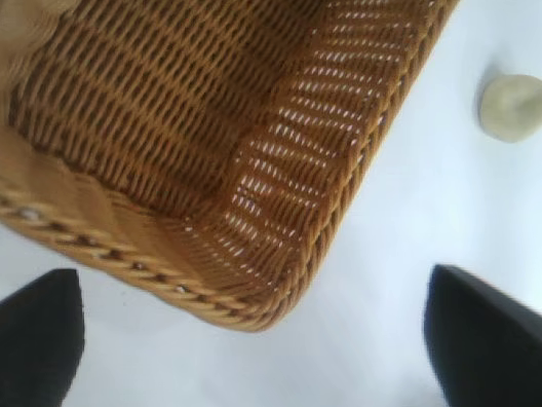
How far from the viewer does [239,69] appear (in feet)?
1.037

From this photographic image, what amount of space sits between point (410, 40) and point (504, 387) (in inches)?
9.23

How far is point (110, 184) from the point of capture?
0.278 meters

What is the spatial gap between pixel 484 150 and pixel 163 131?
0.316 meters

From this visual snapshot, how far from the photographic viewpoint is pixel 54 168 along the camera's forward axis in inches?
9.71

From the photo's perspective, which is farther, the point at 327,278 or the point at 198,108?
the point at 327,278

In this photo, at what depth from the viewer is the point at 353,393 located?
0.448 metres

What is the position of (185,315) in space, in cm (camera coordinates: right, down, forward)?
(-5.5, 7.1, 34.0)

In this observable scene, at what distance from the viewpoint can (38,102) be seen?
25.3 cm

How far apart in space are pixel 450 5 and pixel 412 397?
1.154ft

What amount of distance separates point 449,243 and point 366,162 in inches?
9.35

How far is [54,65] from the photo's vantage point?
25.5 cm

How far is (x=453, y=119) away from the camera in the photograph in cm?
45.2

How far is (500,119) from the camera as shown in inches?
18.19

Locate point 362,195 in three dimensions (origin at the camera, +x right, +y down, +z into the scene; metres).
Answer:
(0.071, -0.006, 0.409)

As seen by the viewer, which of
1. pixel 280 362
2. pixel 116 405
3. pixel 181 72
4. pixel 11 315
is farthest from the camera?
pixel 280 362

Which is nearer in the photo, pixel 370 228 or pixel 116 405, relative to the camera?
pixel 116 405

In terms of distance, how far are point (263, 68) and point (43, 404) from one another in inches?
10.09

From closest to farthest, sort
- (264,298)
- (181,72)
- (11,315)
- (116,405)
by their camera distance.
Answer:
(11,315), (264,298), (181,72), (116,405)

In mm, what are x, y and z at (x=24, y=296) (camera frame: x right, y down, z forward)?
(-47, 18, 101)

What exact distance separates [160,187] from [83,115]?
0.057m

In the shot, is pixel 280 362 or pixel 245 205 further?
pixel 280 362

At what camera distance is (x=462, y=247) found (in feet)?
1.617
